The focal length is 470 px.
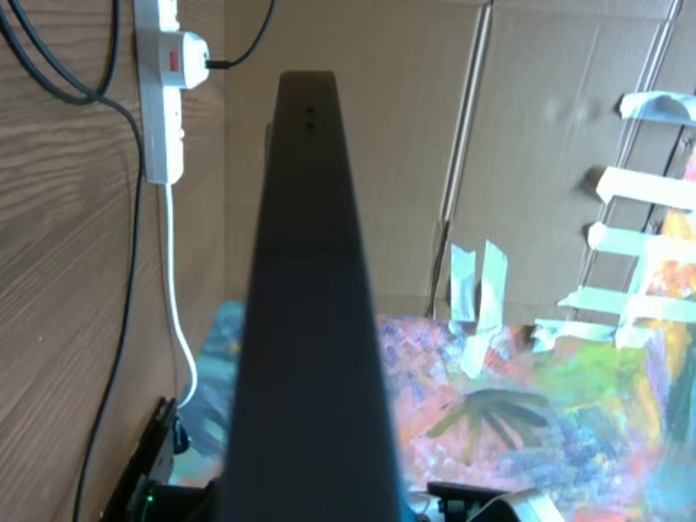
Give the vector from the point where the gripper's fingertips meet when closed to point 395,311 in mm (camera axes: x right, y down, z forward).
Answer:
(107, 74, 931)

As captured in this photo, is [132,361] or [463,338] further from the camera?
[463,338]

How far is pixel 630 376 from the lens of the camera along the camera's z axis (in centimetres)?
112.1

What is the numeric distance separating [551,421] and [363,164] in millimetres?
780

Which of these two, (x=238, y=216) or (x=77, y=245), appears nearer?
(x=77, y=245)

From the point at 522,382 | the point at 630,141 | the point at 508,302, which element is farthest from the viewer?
the point at 522,382

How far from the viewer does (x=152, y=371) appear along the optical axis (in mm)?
547

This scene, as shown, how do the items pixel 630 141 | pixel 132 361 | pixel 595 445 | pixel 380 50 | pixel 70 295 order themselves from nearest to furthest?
1. pixel 70 295
2. pixel 132 361
3. pixel 380 50
4. pixel 630 141
5. pixel 595 445

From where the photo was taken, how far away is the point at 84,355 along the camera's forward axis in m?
0.376

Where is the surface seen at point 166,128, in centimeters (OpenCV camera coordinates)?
(-18.3, -13.3, 46.2)

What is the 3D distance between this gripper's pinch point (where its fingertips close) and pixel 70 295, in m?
0.323

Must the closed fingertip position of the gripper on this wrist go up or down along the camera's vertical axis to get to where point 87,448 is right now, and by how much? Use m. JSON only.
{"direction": "down", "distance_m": 0.130}

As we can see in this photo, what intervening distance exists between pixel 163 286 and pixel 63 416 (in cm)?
23.5

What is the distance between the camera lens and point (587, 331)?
1068 millimetres

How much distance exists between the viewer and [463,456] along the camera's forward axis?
1.202 metres

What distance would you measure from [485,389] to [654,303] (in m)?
0.402

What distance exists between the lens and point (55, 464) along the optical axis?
1.121 feet

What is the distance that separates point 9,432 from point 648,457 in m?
1.403

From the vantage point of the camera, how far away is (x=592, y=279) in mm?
1017

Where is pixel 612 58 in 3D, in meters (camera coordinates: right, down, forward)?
(0.459, -0.353, 0.848)

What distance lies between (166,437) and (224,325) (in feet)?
1.611

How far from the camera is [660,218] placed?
3.178 feet

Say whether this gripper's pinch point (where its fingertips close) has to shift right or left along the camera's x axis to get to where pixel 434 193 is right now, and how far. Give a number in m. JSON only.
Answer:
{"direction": "right", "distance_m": 0.173}

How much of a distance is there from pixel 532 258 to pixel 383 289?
0.311 metres

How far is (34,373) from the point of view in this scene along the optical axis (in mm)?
304

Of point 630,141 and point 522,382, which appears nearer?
point 630,141

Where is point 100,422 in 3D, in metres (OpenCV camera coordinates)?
(-0.226, 0.148, 0.414)
